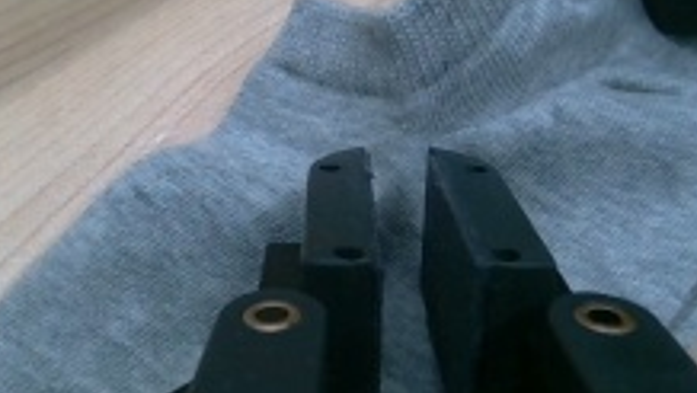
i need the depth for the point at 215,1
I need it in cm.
That's 14.2 centimetres.
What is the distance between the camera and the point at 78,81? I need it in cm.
Around 13.1 centimetres.
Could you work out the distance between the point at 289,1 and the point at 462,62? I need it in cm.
Best guess: 5.2 centimetres.
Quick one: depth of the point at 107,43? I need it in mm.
Maybe 136 millimetres.
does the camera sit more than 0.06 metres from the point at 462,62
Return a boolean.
True
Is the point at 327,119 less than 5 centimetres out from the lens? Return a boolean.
False
